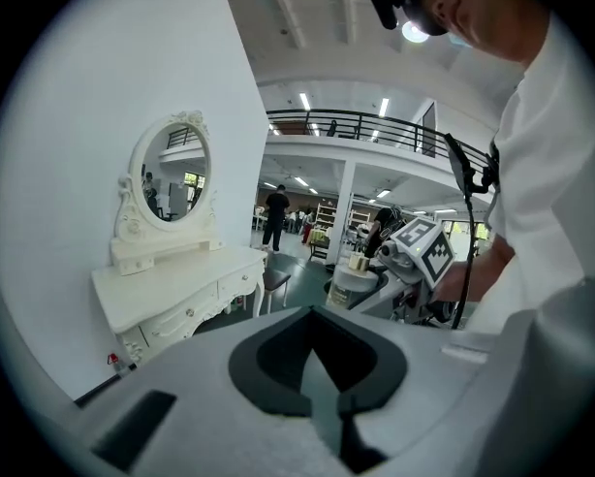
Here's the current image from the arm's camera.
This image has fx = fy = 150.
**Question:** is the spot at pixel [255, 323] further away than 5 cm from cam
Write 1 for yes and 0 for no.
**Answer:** 1

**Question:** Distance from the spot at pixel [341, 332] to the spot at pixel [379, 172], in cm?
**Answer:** 408.8 cm

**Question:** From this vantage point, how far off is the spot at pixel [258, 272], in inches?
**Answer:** 40.8 in

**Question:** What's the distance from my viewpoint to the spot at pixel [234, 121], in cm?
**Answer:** 96.1 cm

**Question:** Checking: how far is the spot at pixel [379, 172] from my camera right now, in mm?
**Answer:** 3175 mm

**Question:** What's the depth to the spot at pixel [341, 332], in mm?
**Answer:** 74 mm

